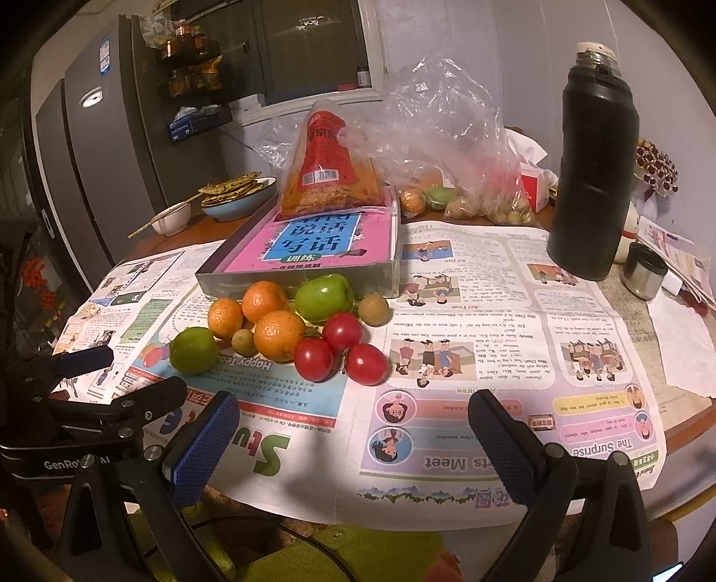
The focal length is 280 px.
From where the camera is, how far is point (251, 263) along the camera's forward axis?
33.7 cm

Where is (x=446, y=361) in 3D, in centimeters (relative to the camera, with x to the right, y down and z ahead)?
(7.0, 3.7, 20.1)

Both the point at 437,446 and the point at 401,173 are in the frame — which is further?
the point at 401,173

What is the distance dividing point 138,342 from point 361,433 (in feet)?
0.954

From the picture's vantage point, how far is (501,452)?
7.5 centimetres

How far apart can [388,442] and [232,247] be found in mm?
321

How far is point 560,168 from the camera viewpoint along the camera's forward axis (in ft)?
0.747

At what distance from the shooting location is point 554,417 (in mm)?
146

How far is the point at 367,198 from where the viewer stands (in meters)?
0.404

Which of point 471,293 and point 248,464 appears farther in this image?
point 471,293

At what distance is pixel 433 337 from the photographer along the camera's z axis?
0.727ft

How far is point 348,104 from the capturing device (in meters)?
1.082

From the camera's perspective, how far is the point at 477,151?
0.297m

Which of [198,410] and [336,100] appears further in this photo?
[336,100]

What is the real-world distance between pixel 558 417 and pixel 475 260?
7.80 inches

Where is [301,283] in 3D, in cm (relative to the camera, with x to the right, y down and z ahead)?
(-5.2, -2.9, 25.8)

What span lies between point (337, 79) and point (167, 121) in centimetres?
85.2

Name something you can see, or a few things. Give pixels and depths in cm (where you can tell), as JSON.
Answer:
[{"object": "clear plastic bag", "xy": [447, 148]}, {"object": "tomatoes", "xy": [343, 331], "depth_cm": 20.4}]
